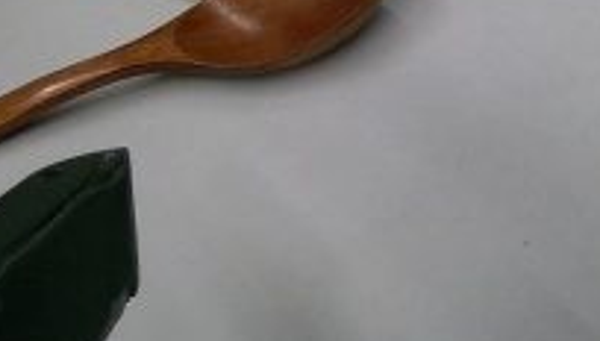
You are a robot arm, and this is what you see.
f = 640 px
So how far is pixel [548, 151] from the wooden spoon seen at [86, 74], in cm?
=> Straight line: 12.3 centimeters.
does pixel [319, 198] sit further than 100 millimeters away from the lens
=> yep
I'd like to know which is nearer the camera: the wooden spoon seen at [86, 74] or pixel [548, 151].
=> Closer: pixel [548, 151]
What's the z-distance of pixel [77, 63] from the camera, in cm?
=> Roughly 18.3 centimeters from the viewpoint.
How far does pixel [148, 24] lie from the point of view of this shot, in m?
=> Roughly 0.204 meters from the viewpoint.
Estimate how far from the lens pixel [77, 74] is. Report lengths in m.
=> About 0.180 meters.
